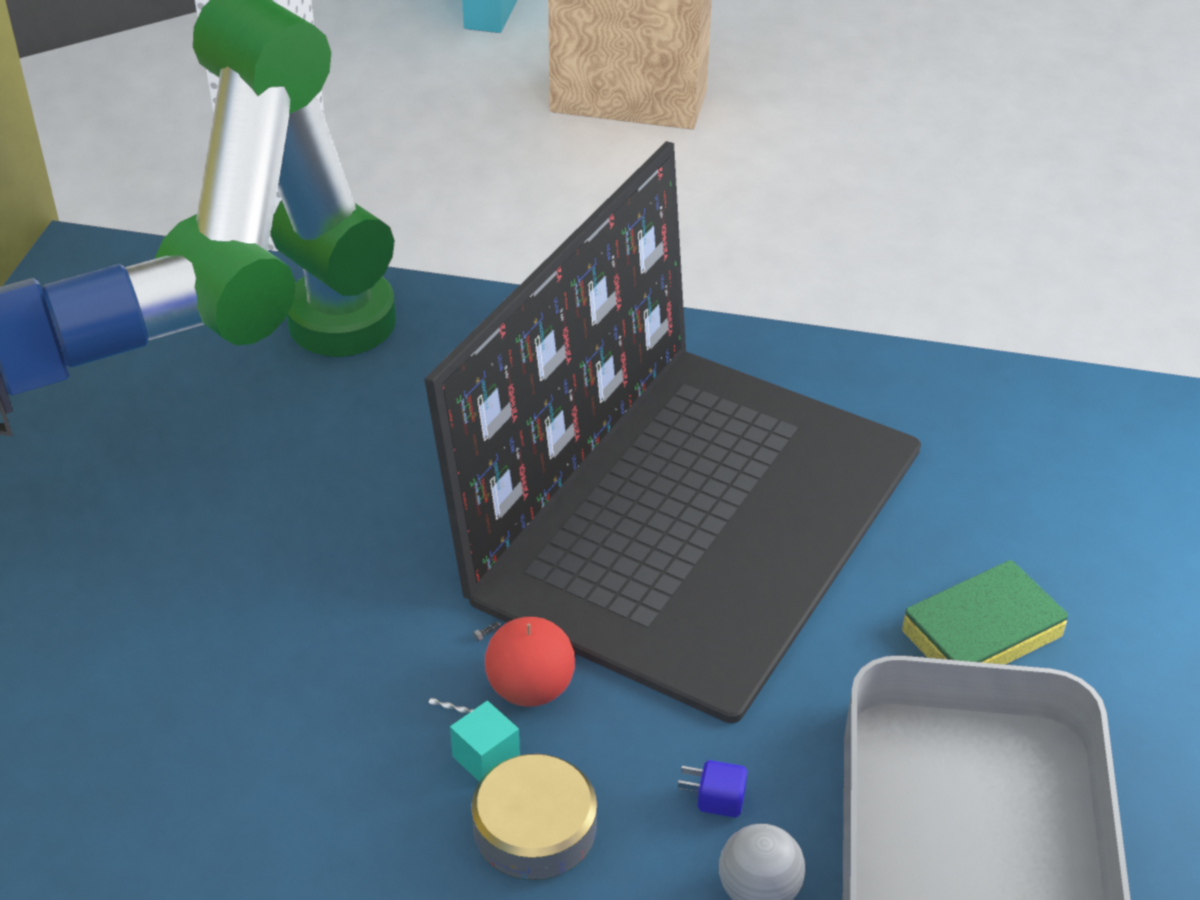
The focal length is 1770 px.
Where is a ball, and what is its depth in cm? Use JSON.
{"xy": [761, 864], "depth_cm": 114.5}
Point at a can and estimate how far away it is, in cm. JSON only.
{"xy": [534, 816], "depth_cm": 119.3}
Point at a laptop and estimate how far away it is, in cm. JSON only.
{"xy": [646, 468], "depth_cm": 147.5}
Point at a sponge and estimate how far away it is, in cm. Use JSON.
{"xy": [986, 618], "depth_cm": 133.9}
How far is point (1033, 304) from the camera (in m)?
2.710
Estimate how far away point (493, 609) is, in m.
1.362
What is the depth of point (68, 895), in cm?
118.5
